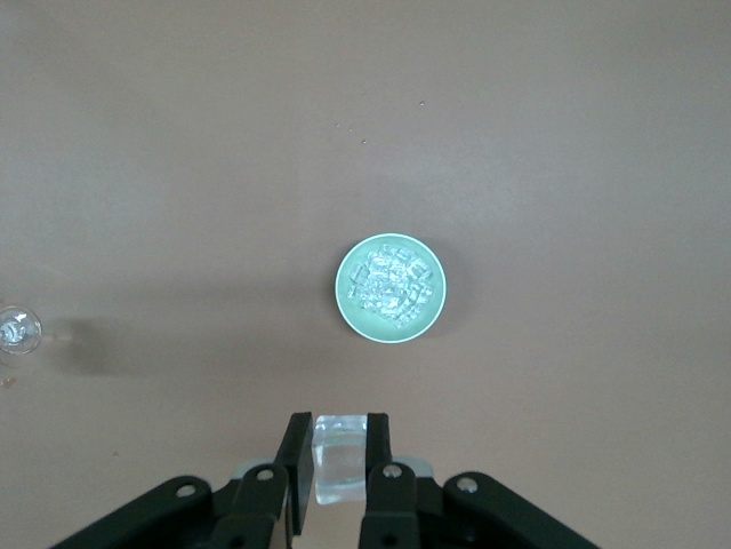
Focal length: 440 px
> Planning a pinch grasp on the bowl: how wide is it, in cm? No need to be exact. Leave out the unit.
14
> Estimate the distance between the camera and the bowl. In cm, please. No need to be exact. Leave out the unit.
57
